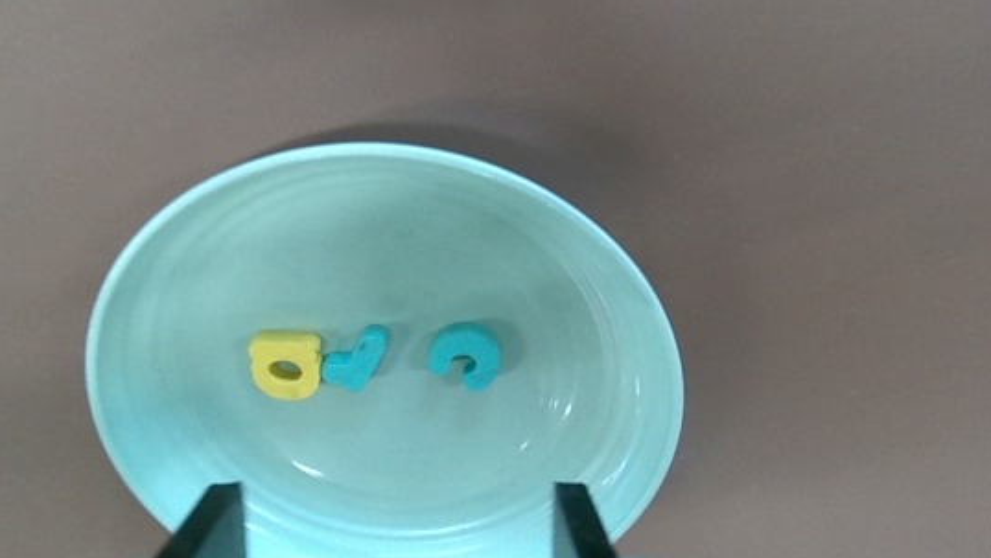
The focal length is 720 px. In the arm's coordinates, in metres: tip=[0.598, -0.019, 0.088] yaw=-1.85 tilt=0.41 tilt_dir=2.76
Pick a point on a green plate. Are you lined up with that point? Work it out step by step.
Green plate: at (402, 236)
Spot straight below the gripper: (423, 307)
Offset right in the picture ≈ -0.006 m
Offset up in the picture ≈ 0.027 m
Picture right, in the arm's axes = (cos(yaw), sin(yaw)) = (cos(-1.85), sin(-1.85)) = (-0.276, -0.961)
Picture up, in the arm's axes = (-sin(yaw), cos(yaw)) = (0.961, -0.276)
Move = offset right × picture right + offset up × picture up = -0.006 × (-0.276, -0.961) + 0.027 × (0.961, -0.276) = (0.028, -0.002) m
Target = tip + move = (0.598, -0.019) + (0.028, -0.002) = (0.626, -0.021) m
Distance to move = √(0.028² + (-0.002)²) = 0.028 m
Lined up (within 0.02 m)? 0.028 ≥ 0.02, so no
